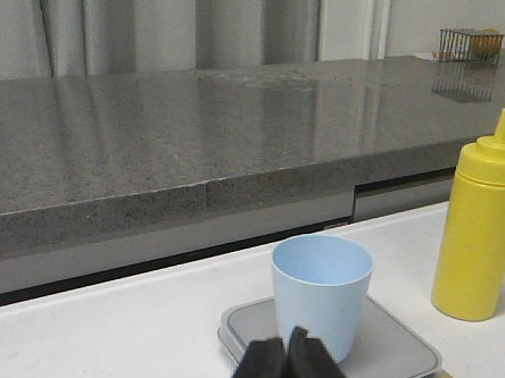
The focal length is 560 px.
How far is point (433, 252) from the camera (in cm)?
68.1
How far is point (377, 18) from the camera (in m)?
1.368
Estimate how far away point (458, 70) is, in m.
1.274
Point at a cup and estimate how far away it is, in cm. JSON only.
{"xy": [322, 271], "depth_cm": 45.0}
